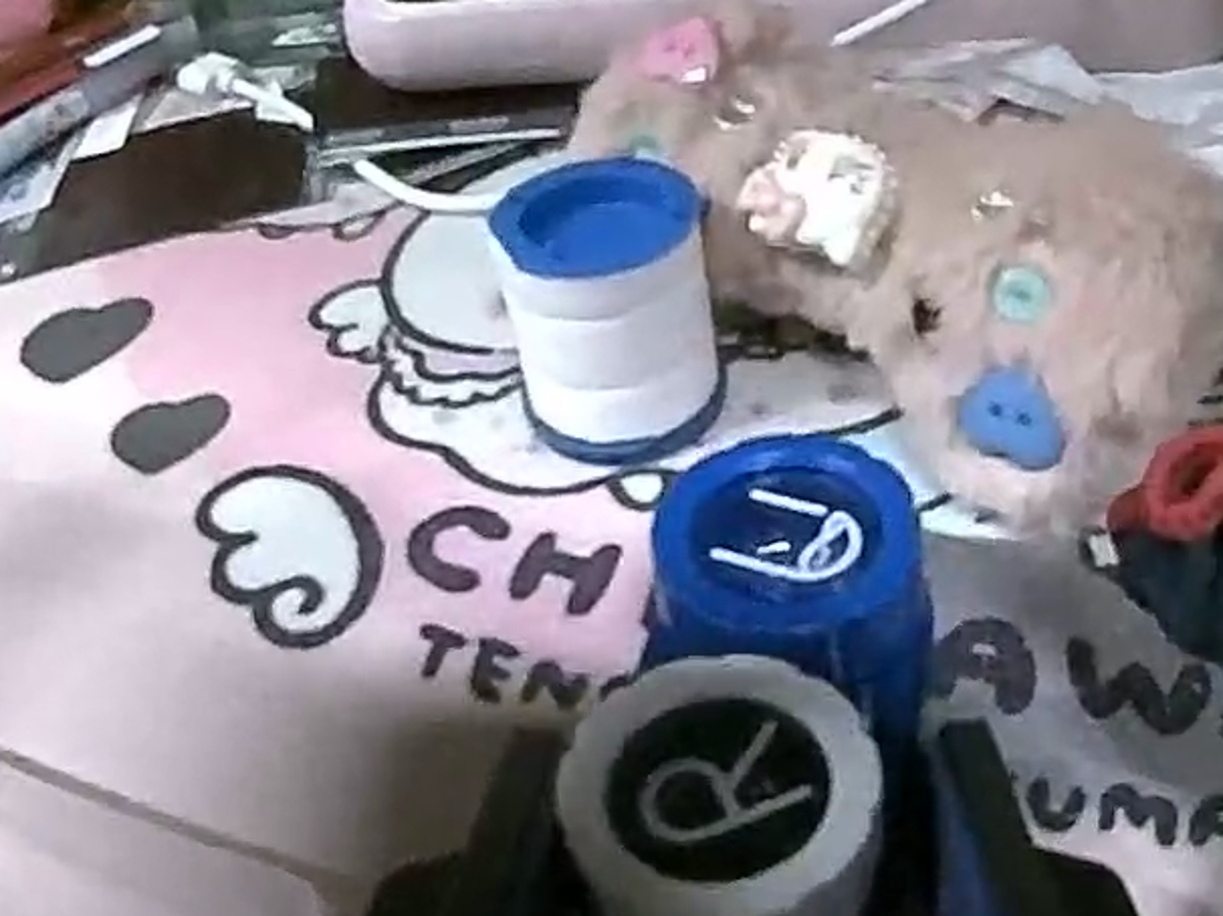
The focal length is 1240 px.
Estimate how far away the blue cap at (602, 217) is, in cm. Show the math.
Actual size ≈ 2.9 cm
Edges: (492, 231), (704, 205)
Size in the image = √((704 - 492)² + (231 - 205)²) = 214 px
Depth = focal length · actual size / size in the image = 1240 · 2.9 / 214 = 16.8 cm
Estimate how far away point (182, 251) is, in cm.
23.5
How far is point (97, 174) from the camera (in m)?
0.258
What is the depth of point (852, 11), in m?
0.237
